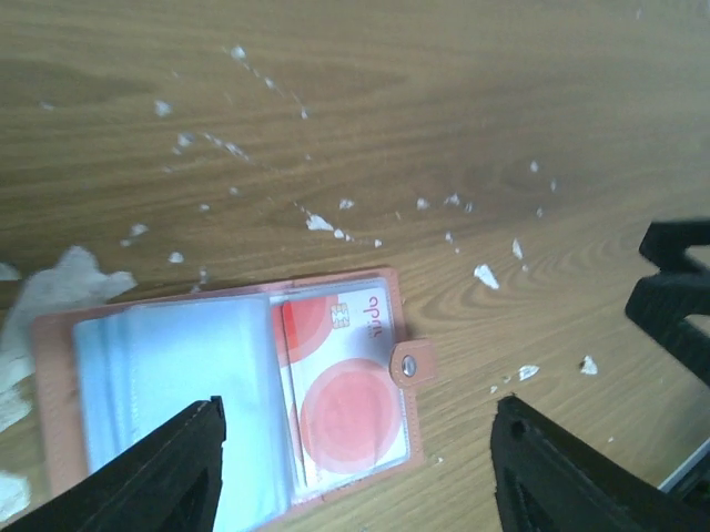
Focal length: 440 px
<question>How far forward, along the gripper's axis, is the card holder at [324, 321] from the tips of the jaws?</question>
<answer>101 mm</answer>
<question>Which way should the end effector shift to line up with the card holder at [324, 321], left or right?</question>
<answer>left</answer>
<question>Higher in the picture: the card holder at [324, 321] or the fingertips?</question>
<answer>the card holder at [324, 321]</answer>
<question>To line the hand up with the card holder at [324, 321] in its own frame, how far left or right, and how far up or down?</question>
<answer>left 14 mm, down 36 mm</answer>
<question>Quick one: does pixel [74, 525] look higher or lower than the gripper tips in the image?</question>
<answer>lower</answer>
